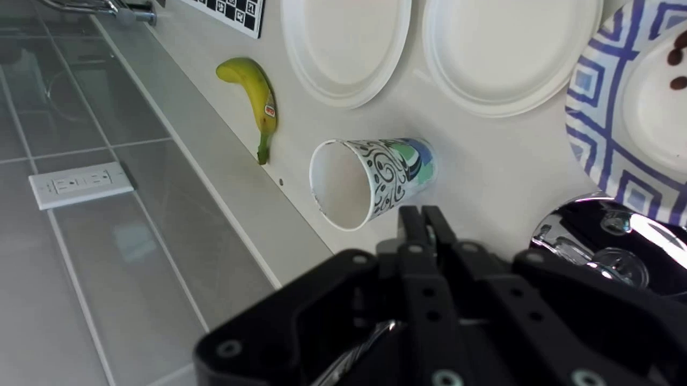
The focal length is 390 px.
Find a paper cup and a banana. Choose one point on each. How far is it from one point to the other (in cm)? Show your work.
Paper cup: at (394, 172), depth ≈ 35.7 cm
Banana: at (253, 96), depth ≈ 59.9 cm
Gap across the image ≈ 22.7 cm
Depth gap = 59.9 − 35.7 = 24.2 cm
Distance = √(gap across the image² + depth gap²) = √(22.7² + 24.2²) = 33.2 cm
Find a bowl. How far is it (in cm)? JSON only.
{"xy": [590, 132], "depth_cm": 27.5}
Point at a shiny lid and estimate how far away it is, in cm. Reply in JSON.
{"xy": [606, 241], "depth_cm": 29.7}
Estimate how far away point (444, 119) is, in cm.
39.2
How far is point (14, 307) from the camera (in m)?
0.422
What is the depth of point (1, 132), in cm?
59.7
